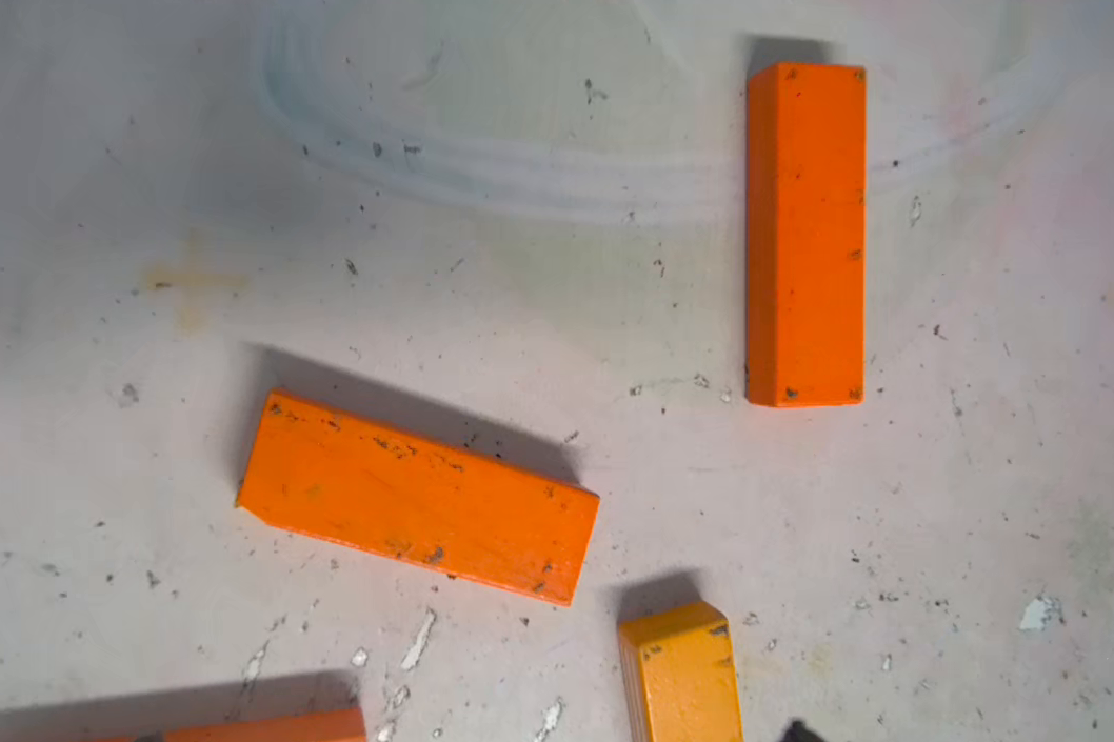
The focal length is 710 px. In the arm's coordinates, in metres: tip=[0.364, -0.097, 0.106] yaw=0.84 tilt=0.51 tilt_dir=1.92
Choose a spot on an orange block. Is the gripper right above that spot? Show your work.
Orange block: at (377, 489)
Going straight down, the gripper lands at: (386, 550)
Gap right in the picture ≈ -0.002 m
Gap up in the picture ≈ 0.014 m
Picture right, in the arm's axes = (cos(yaw), sin(yaw)) = (cos(0.84), sin(0.84)) = (0.667, 0.745)
Picture up, in the arm's axes = (-sin(yaw), cos(yaw)) = (-0.745, 0.667)
Move = gap right × picture right + gap up × picture up = -0.002 × (0.667, 0.745) + 0.014 × (-0.745, 0.667) = (-0.012, 0.008) m
New position = tip + move = (0.364, -0.097) + (-0.012, 0.008) = (0.352, -0.089) m
Distance to move = √((-0.012)² + 0.008²) = 0.014 m
Lined up (within 0.02 m)? 0.014 < 0.02, so yes
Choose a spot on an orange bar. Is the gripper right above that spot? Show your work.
Orange bar: at (678, 669)
Going straight down, the gripper lands at: (386, 550)
Gap right in the picture ≈ 0.080 m
Gap up in the picture ≈ -0.037 m
Picture right, in the arm's axes = (cos(yaw), sin(yaw)) = (cos(0.84), sin(0.84)) = (0.667, 0.745)
Picture up, in the arm's axes = (-sin(yaw), cos(yaw)) = (-0.745, 0.667)
Move = gap right × picture right + gap up × picture up = 0.080 × (0.667, 0.745) + (-0.037) × (-0.745, 0.667) = (0.081, 0.035) m
New position = tip + move = (0.364, -0.097) + (0.081, 0.035) = (0.445, -0.062) m
Distance to move = √(0.081² + 0.035²) = 0.088 m
Lined up (within 0.02 m)? 0.088 ≥ 0.02, so no
